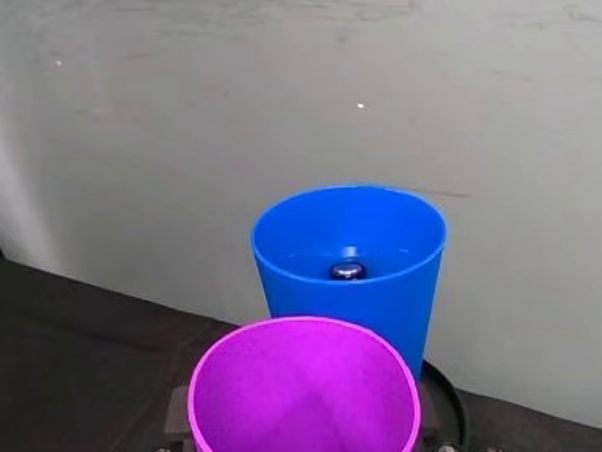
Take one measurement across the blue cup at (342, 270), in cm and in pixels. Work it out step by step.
Actual size ~ 6.0 cm
Endpoints: (254, 253), (435, 288)
Size in pixels = sqrt((435 - 254)**2 + (288 - 253)**2) = 184 px
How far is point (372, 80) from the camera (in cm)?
62.1
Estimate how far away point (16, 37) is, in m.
0.823
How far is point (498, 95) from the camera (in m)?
0.569
